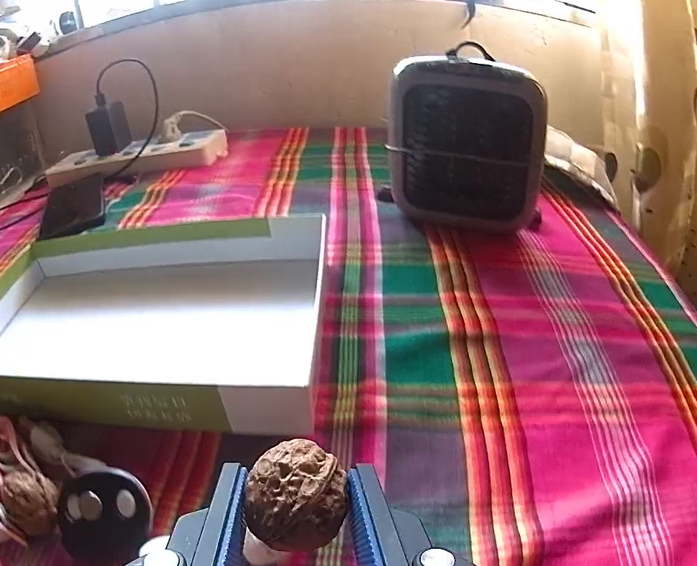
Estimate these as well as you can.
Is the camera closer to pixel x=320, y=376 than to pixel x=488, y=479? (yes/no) no
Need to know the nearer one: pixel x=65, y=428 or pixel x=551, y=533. When pixel x=65, y=428 and pixel x=551, y=533 are compared by distance to the camera, the closer is pixel x=551, y=533.
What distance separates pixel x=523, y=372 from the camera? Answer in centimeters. In this image, the depth of pixel x=523, y=372 is roughly 22.2 centimeters.
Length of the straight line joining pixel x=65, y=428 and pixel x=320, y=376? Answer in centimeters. The estimated distance from pixel x=320, y=376 to pixel x=65, y=428 is 14.0 centimeters.
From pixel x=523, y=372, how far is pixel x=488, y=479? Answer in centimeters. A straight line from pixel x=523, y=372 to pixel x=488, y=479 would be 7.1 centimeters long.
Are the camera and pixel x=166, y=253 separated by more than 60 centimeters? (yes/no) no
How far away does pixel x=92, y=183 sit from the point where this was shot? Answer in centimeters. From where the picture was taken, pixel x=92, y=183 is about 46.0 centimeters away.
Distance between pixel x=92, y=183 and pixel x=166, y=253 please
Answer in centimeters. Straight-line distance, pixel x=92, y=183 to pixel x=166, y=253: 25.6 centimeters.
